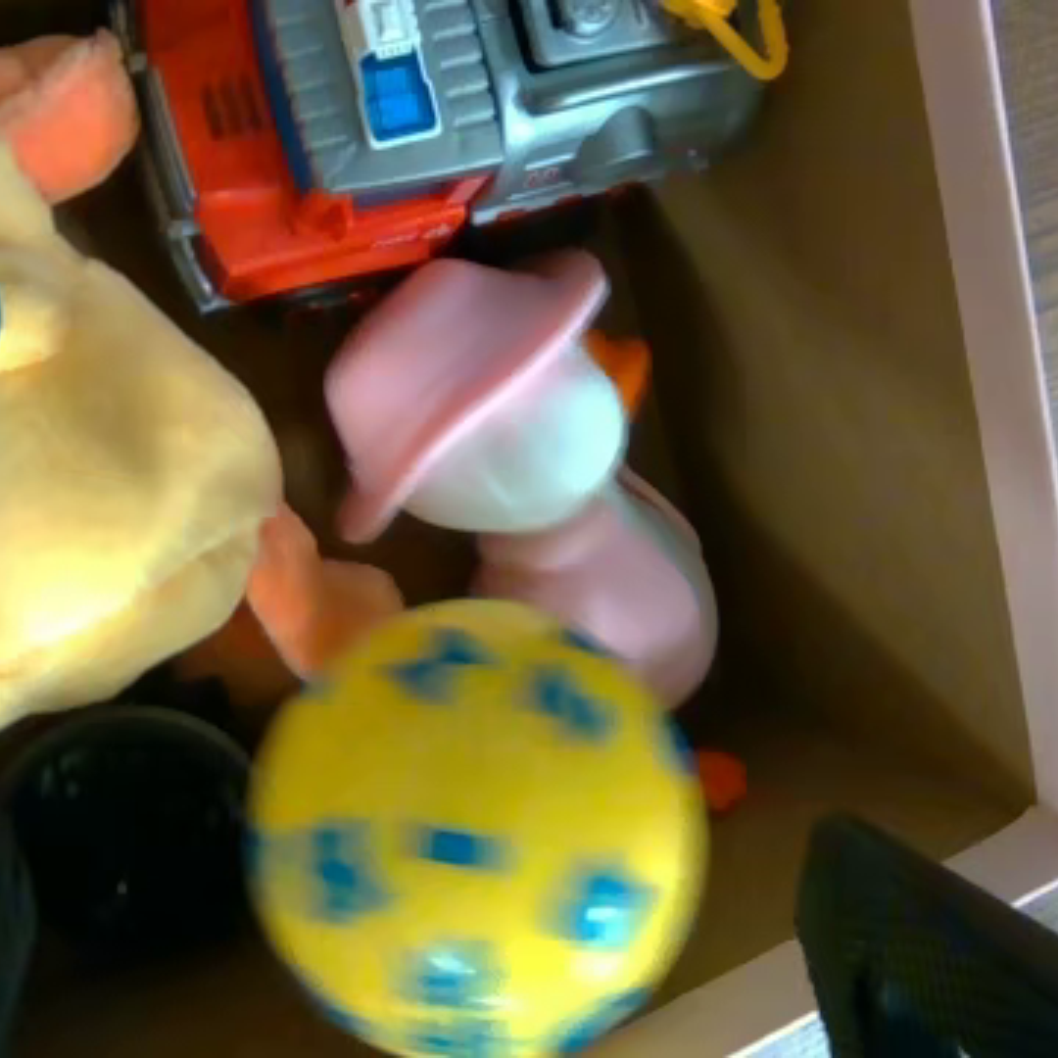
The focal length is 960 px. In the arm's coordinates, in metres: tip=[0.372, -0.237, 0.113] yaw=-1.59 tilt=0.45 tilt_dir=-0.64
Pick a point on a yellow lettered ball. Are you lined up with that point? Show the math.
Yellow lettered ball: pixel (480, 809)
Going straight down, the gripper lands at: (376, 810)
Offset right in the image ≈ 0.011 m
Offset up in the image ≈ 0.000 m
Image right, in the arm's axes = (cos(yaw), sin(yaw)) = (cos(-1.59), sin(-1.59)) = (-0.019, -1.000)
Image up, in the arm's axes = (-sin(yaw), cos(yaw)) = (1.000, -0.019)
Move = offset right × image right + offset up × image up = 0.011 × (-0.019, -1.000) + 0.000 × (1.000, -0.019) = (0.000, -0.011) m
Target = tip + move = (0.372, -0.237) + (0.000, -0.011) = (0.372, -0.248) m
Length of the move = √(0.000² + (-0.011)²) = 0.011 m
Lined up (within 0.02 m)? 0.011 < 0.02, so yes
